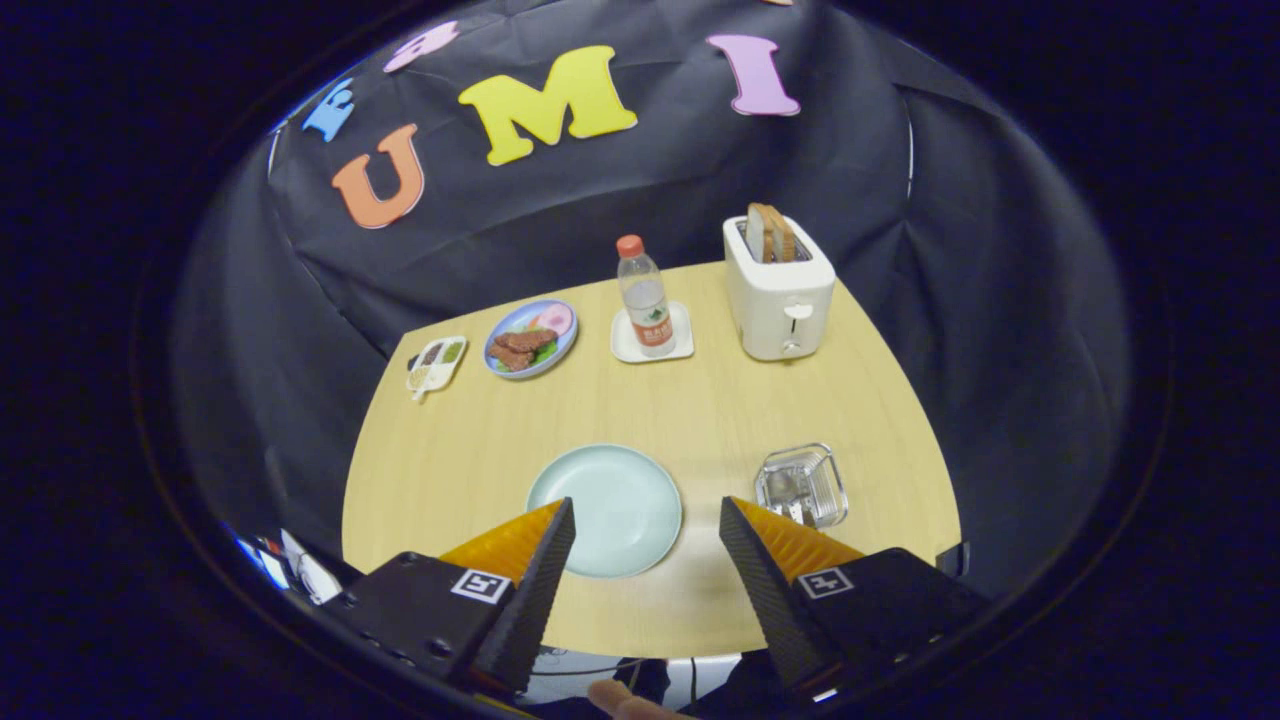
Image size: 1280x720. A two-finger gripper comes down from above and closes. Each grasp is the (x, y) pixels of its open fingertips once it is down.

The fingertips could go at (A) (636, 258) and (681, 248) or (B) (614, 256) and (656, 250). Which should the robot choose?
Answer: B

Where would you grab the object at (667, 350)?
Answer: [[609, 263], [657, 253]]

